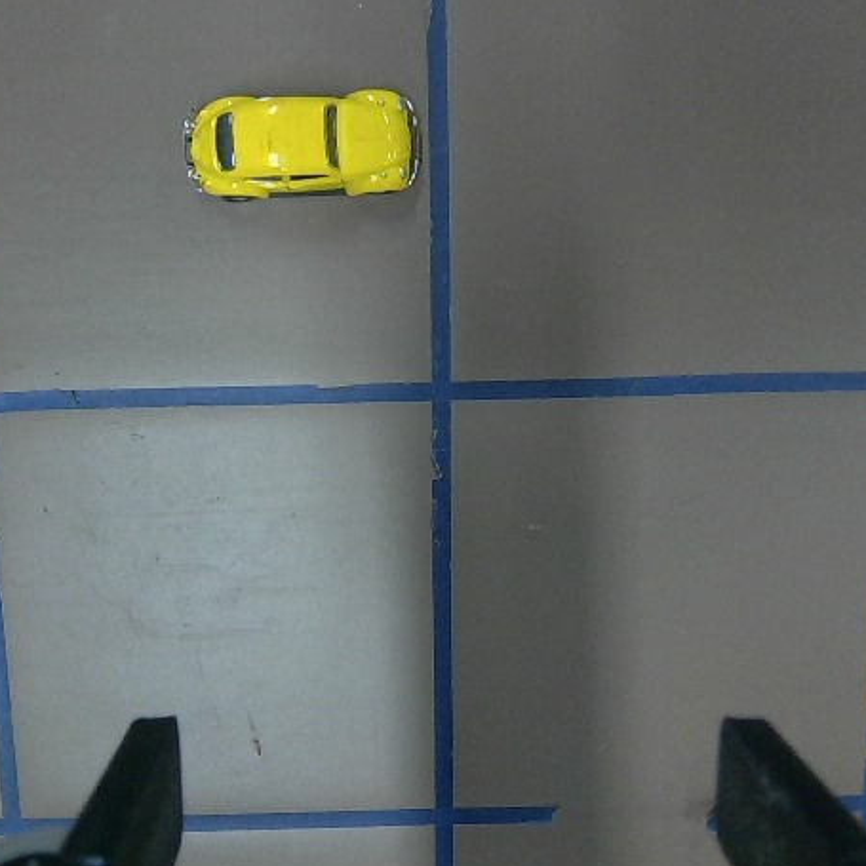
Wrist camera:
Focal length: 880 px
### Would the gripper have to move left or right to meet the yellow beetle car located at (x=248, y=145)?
Left

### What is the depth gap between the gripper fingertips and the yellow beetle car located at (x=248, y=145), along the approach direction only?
Roughly 10.7 inches

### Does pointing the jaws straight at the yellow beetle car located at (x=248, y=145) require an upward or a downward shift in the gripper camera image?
Up

